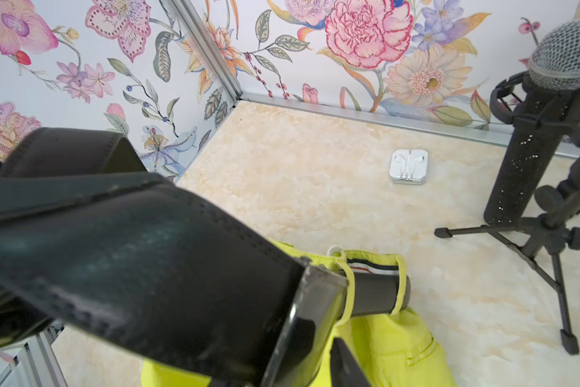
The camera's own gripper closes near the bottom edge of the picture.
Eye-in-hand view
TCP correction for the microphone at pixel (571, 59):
22.3 cm to the right and 8.7 cm up.
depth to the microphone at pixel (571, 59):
21.3 cm.
